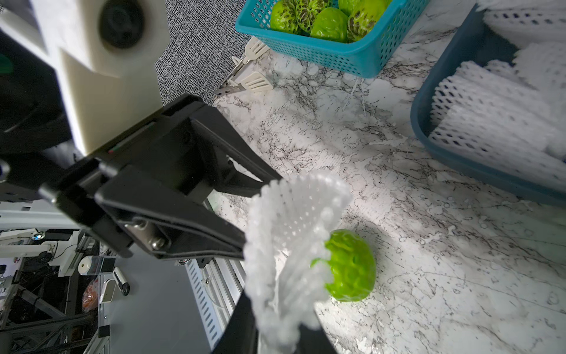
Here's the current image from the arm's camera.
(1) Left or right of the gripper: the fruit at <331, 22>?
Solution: right
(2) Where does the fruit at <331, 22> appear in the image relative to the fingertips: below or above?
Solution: above
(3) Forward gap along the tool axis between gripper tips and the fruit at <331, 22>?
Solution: 33 cm
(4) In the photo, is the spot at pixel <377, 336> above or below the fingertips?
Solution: below
